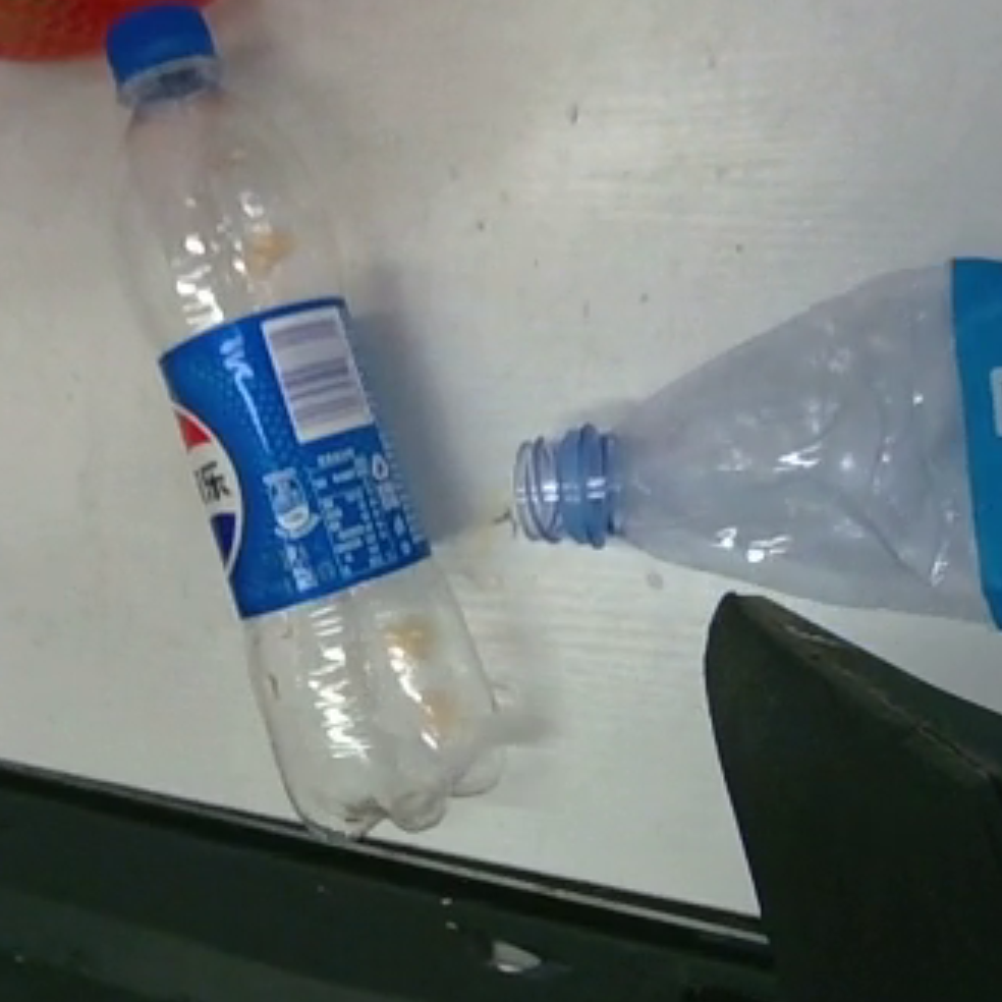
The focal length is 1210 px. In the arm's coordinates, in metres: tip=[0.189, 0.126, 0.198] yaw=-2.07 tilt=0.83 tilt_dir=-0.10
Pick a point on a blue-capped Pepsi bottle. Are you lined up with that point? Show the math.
Blue-capped Pepsi bottle: at (374, 691)
Where the gripper would land if lowered vertically: (618, 457)
Error right in the image ≈ -0.058 m
Error up in the image ≈ -0.062 m
Image right, in the arm's axes = (cos(yaw), sin(yaw)) = (cos(-2.07), sin(-2.07)) = (-0.479, -0.878)
Image up, in the arm's axes = (-sin(yaw), cos(yaw)) = (0.878, -0.479)
Move = error right × image right + error up × image up = -0.058 × (-0.479, -0.878) + (-0.062) × (0.878, -0.479) = (-0.027, 0.081) m
Target = tip + move = (0.189, 0.126) + (-0.027, 0.081) = (0.162, 0.207) m
Distance to move = √((-0.027)² + 0.081²) = 0.085 m
Lined up (within 0.02 m)? 0.085 ≥ 0.02, so no
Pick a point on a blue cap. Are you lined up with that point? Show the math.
Blue cap: at (163, 35)
Where the gripper would land if lowered vertically: (618, 457)
Error right in the image ≈ -0.129 m
Error up in the image ≈ 0.115 m
Image right, in the arm's axes = (cos(yaw), sin(yaw)) = (cos(-2.07), sin(-2.07)) = (-0.479, -0.878)
Image up, in the arm's axes = (-sin(yaw), cos(yaw)) = (0.878, -0.479)
Move = error right × image right + error up × image up = -0.129 × (-0.479, -0.878) + 0.115 × (0.878, -0.479) = (0.163, 0.058) m
Target = tip + move = (0.189, 0.126) + (0.163, 0.058) = (0.352, 0.184) m
Distance to move = √(0.163² + 0.058²) = 0.173 m
Lined up (within 0.02 m)? 0.173 ≥ 0.02, so no
